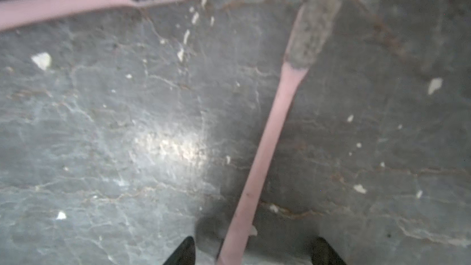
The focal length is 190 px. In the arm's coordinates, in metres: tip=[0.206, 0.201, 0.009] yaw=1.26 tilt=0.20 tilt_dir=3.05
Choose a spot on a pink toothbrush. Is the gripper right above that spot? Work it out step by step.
Pink toothbrush: pixel (313, 25)
Going straight down, the gripper lands at: (258, 242)
Offset right in the image ≈ 0.020 m
Offset up in the image ≈ 0.092 m
Image right, in the arm's axes = (cos(yaw), sin(yaw)) = (cos(1.26), sin(1.26)) = (0.306, 0.952)
Image up, in the arm's axes = (-sin(yaw), cos(yaw)) = (-0.952, 0.306)
Move = offset right × image right + offset up × image up = 0.020 × (0.306, 0.952) + 0.092 × (-0.952, 0.306) = (-0.081, 0.047) m
Goal = tip + move = (0.206, 0.201) + (-0.081, 0.047) = (0.125, 0.248) m
Distance to move = √((-0.081)² + 0.047²) = 0.094 m
Lined up (within 0.02 m)? 0.094 ≥ 0.02, so no
